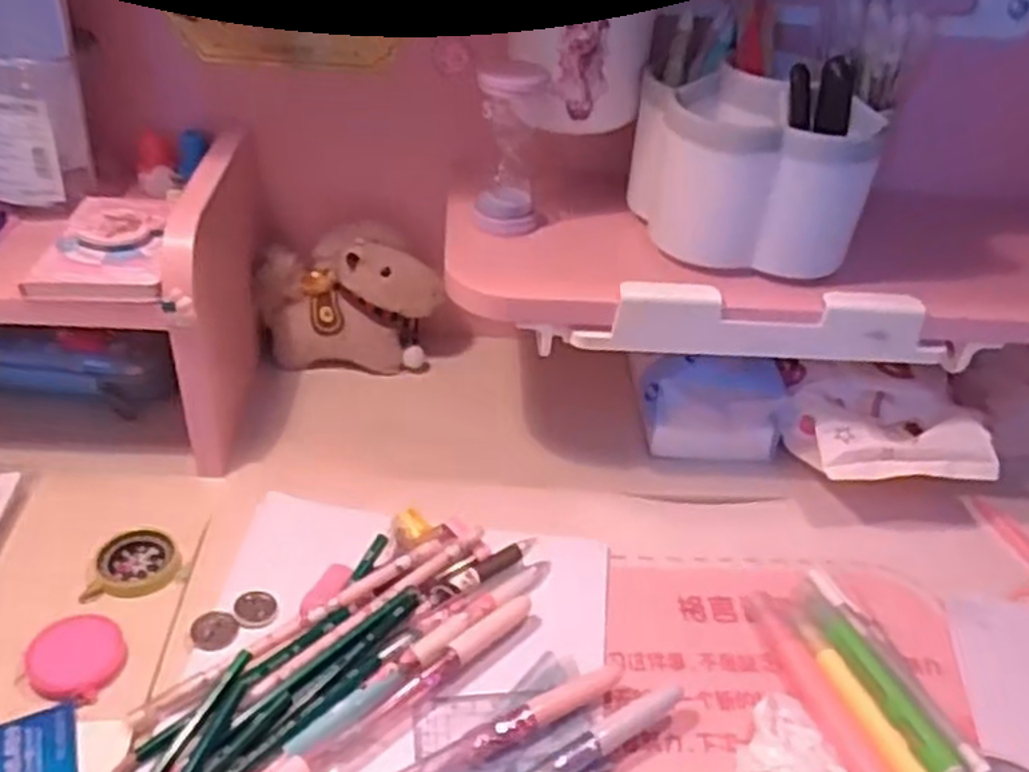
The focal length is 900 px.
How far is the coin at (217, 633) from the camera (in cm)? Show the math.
Edges: (190, 630), (239, 630)
Actual size ≈ 2.6 cm
Size in the image = 239 − 190 = 49 px
Distance = focal length × actual size ÷ size in the image = 900 × 2.6 ÷ 49 = 47.8 cm
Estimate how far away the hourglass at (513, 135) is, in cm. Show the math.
Edges: (514, 59), (511, 236)
Actual size ≈ 10.9 cm
Size in the image = √((514 − 511)² + (236 − 59)²) = 177 px
Distance = focal length × actual size ÷ size in the image = 900 × 10.9 ÷ 177 = 55.4 cm
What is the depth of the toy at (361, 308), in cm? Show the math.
Edges: (255, 298), (445, 298)
Actual size ≈ 13.9 cm
Size in the image = 445 − 255 = 190 px
Distance = focal length × actual size ÷ size in the image = 900 × 13.9 ÷ 190 = 65.8 cm
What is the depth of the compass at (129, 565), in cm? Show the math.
Edges: (89, 569), (182, 560)
Actual size ≈ 5.3 cm
Size in the image = √((182 − 89)² + (569 − 560)²) = 93 px
Distance = focal length × actual size ÷ size in the image = 900 × 5.3 ÷ 93 = 51.3 cm
